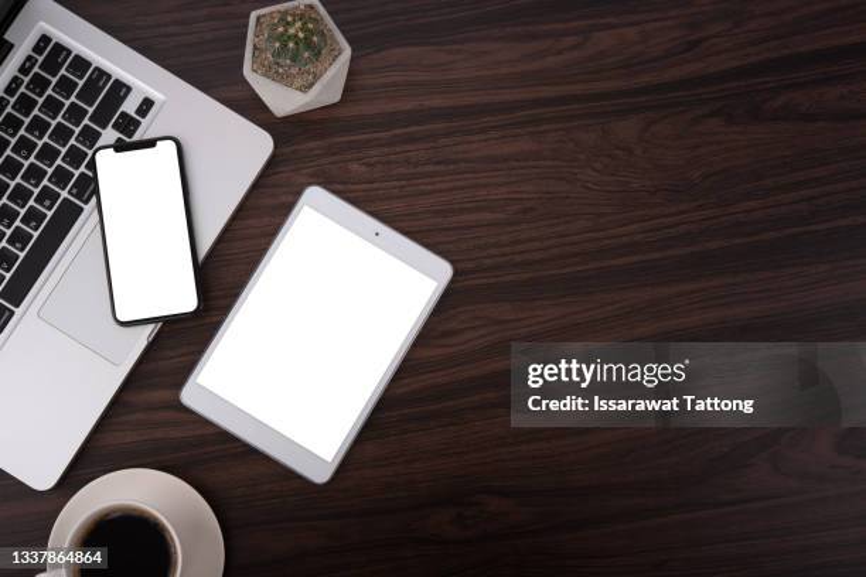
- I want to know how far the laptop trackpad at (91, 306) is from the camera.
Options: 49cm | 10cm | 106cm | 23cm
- 106cm
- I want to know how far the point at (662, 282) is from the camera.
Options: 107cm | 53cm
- 107cm
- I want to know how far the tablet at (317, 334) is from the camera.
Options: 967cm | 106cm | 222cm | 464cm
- 106cm
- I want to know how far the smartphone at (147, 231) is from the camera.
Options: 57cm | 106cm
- 106cm
